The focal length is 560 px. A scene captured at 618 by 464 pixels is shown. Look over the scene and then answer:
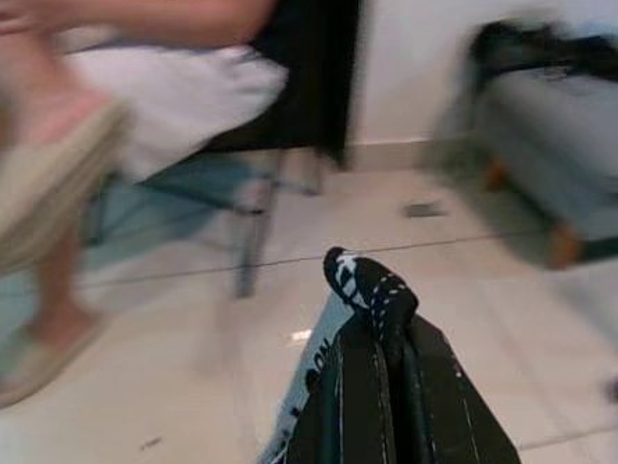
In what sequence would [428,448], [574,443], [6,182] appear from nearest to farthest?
[428,448] → [6,182] → [574,443]

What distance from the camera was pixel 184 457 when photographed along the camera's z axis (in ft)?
2.930

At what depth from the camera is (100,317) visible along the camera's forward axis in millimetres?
1105

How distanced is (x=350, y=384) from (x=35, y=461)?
982 mm

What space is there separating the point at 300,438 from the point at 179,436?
92.6cm

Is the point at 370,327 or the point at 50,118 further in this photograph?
the point at 50,118

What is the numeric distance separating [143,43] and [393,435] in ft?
2.938

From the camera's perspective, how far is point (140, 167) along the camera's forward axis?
0.920 meters

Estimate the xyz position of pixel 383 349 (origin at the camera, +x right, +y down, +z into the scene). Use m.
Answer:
(0.011, 0.018, 0.083)

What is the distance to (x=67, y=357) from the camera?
101.2 cm

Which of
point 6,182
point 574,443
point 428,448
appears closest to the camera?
point 428,448

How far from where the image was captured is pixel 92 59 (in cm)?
84.3

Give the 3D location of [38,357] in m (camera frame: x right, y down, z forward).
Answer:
(-0.468, 0.218, 0.976)

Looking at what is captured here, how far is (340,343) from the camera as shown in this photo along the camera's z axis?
82 millimetres

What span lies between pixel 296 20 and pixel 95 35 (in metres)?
0.344

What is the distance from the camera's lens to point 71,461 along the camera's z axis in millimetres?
885

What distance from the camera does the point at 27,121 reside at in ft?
2.203

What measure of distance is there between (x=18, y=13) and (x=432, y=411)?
868 millimetres

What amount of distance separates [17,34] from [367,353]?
2.774ft

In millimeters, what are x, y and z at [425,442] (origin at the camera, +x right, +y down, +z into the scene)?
(15, 26, 69)

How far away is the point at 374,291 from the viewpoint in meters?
0.090

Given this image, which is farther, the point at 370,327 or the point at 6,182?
the point at 6,182

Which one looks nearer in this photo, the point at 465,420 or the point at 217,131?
the point at 465,420
